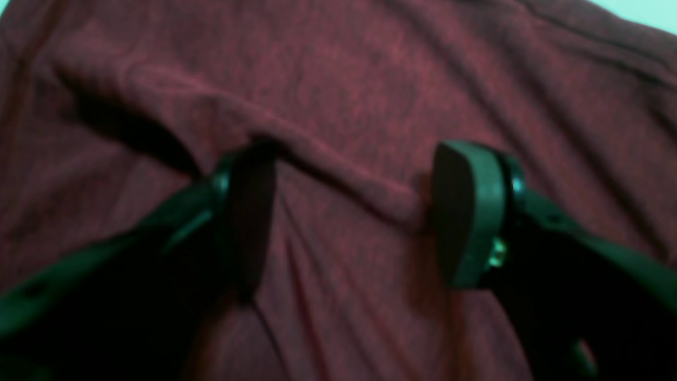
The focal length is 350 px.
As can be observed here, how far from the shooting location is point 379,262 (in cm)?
12.6

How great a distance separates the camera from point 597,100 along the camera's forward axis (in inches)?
5.22

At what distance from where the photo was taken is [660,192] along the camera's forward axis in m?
0.129

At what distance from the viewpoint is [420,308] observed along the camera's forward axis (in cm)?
12.4

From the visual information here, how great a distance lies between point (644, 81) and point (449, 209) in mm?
120

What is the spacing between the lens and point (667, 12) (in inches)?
5.42

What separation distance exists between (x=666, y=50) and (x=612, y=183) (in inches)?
2.43

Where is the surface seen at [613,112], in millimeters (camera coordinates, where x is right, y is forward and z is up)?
(111, 133, 32)

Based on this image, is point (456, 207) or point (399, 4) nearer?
point (456, 207)

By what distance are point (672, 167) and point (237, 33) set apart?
18.3 centimetres

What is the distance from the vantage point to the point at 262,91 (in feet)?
0.437

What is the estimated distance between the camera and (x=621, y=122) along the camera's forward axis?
0.434 feet

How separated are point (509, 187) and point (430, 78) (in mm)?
72

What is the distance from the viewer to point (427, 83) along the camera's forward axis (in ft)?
0.439

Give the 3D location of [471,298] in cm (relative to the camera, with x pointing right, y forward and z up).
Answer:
(4.7, 12.1, -3.8)

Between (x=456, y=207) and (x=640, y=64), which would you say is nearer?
(x=456, y=207)

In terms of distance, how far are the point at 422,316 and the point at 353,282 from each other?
28 mm

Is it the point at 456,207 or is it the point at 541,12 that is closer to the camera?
the point at 456,207

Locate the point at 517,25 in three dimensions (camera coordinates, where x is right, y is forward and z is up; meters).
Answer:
(0.073, 0.135, 0.067)

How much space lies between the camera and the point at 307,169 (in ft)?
0.419

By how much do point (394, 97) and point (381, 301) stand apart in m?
0.077
